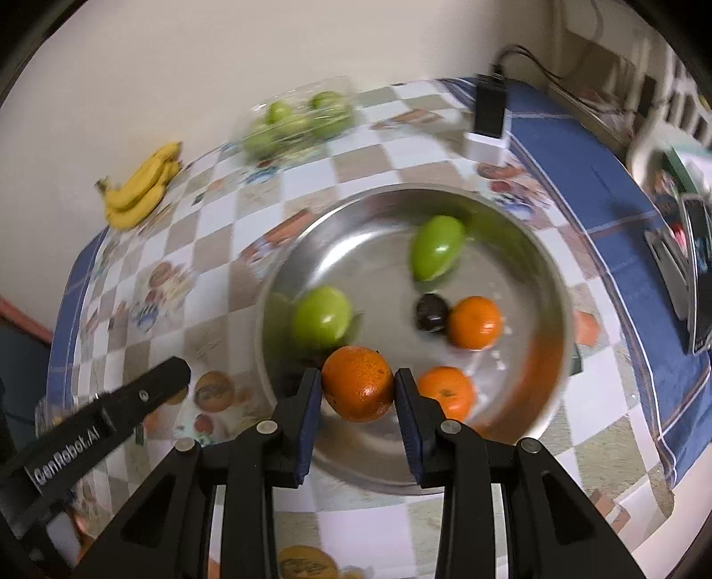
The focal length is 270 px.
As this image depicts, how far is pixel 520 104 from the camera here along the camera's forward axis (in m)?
0.293

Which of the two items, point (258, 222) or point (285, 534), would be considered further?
point (258, 222)

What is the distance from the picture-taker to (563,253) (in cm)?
19.1

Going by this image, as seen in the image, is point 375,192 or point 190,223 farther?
point 190,223

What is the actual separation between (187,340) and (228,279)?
0.264ft

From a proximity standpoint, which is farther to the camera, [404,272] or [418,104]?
[418,104]

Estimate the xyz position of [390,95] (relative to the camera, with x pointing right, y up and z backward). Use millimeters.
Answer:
(60, 350, -351)

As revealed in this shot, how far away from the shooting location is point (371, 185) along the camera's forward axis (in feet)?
0.884

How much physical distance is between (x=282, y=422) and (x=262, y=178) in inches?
13.05

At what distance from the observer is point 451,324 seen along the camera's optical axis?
17.3cm

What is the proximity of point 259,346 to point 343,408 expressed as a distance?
0.327ft

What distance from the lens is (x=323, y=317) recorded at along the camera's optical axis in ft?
0.614

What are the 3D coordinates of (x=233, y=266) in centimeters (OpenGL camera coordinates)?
(-12.9, 4.2, -26.9)

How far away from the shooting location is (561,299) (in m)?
0.150

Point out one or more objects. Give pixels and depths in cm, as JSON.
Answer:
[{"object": "orange", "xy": [358, 383], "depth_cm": 11.2}, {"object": "steel bowl", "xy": [533, 249], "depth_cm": 17.2}]

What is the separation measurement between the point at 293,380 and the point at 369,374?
99mm

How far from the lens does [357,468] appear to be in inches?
5.75

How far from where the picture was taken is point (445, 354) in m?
0.188
